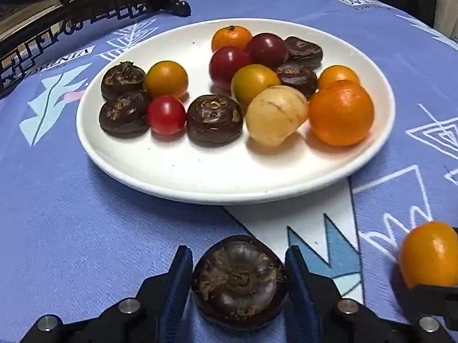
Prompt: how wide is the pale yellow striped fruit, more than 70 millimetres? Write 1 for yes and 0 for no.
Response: 0

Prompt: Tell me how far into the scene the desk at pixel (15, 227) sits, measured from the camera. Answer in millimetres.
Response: 165 millimetres

